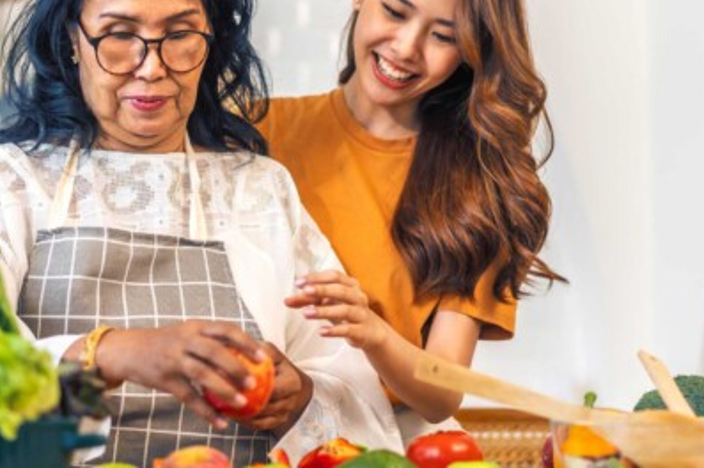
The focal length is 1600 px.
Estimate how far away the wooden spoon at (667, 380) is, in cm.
152.1
